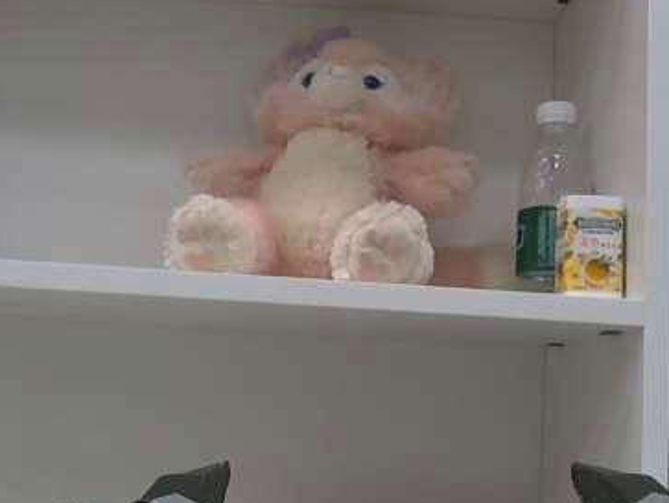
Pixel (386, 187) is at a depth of 61.5 cm.
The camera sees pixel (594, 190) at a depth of 59.5 cm.
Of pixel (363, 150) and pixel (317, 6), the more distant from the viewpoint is pixel (317, 6).
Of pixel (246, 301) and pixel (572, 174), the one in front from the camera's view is pixel (246, 301).
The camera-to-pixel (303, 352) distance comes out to 70.7 cm.
